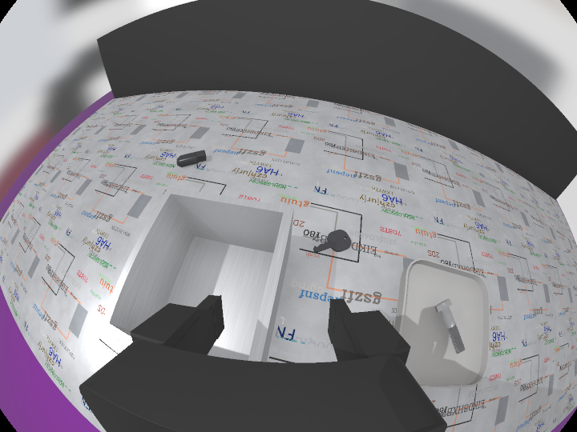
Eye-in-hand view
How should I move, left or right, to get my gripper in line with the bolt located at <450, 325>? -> right
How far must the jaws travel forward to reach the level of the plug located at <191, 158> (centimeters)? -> 19 centimeters
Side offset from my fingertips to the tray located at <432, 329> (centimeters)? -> right by 17 centimeters
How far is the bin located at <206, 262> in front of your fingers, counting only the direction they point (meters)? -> 0.10 meters
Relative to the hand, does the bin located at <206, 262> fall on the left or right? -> left
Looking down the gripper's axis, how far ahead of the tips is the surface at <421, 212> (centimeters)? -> 17 centimeters
